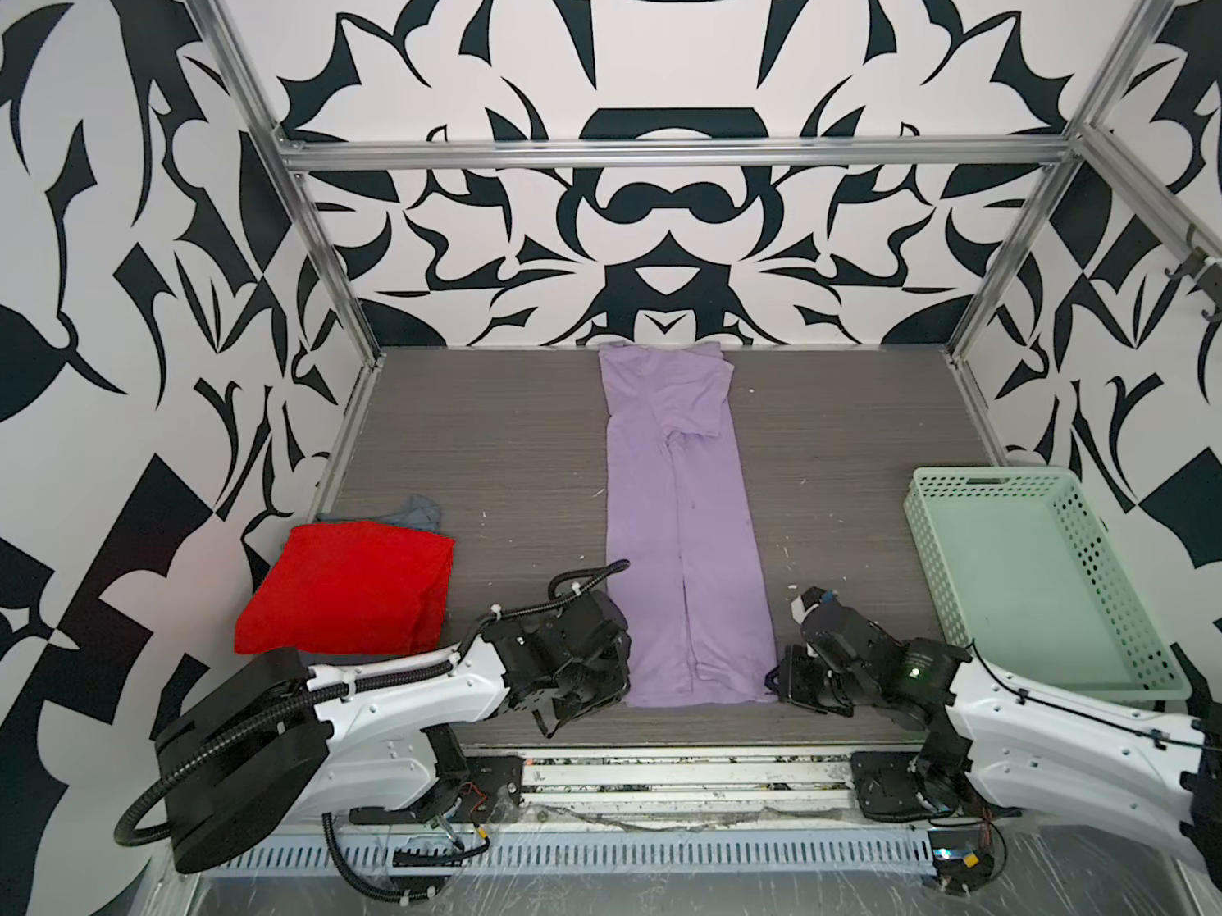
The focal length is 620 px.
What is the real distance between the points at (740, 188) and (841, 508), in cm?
54.7
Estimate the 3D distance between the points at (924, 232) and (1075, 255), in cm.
22.7
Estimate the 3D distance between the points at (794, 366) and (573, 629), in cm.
77.4
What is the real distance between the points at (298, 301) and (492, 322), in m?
0.34
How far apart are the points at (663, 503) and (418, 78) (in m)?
0.72
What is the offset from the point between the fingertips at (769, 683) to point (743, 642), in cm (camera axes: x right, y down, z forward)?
-3.0, -4.3, 3.4
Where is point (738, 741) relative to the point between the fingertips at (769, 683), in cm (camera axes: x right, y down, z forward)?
-4.8, 5.7, -4.0
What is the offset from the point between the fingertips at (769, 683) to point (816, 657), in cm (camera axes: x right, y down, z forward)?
4.2, -6.4, -7.4
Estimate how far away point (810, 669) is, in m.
0.74
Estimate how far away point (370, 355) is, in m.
1.26
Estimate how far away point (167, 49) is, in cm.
76.7
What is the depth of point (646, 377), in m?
1.17
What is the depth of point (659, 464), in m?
1.05
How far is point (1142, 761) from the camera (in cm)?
46.6
